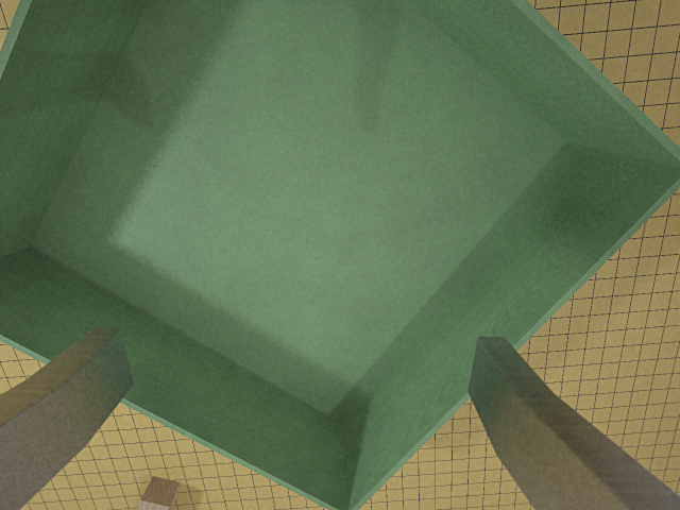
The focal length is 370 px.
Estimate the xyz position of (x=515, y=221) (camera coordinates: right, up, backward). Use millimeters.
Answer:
(110, 21, -232)

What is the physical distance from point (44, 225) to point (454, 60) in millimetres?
263

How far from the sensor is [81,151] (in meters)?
0.22

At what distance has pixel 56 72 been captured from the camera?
0.545 ft

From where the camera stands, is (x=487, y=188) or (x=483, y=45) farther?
(x=487, y=188)

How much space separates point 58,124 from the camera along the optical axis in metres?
0.19

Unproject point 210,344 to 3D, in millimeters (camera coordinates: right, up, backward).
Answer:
(-90, -63, -257)

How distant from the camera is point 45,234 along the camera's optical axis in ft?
0.76

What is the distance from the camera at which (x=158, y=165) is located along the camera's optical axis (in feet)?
0.72

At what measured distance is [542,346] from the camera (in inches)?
10.40

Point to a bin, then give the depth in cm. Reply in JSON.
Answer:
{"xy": [307, 209], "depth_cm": 22.8}

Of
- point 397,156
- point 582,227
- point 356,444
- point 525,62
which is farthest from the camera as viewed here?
point 356,444

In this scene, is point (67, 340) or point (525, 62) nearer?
point (525, 62)

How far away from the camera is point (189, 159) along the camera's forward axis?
8.58 inches

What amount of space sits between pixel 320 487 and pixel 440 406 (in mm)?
89

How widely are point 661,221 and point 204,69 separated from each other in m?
0.29

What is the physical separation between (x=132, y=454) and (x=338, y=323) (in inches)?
7.86

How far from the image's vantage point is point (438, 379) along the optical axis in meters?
0.22
